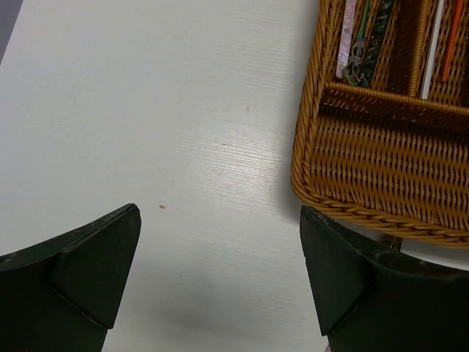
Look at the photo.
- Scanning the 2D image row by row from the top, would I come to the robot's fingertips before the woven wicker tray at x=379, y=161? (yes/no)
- No.
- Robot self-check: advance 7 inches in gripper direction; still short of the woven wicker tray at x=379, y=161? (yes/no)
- No.
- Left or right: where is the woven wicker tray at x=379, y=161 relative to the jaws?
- Should be right.
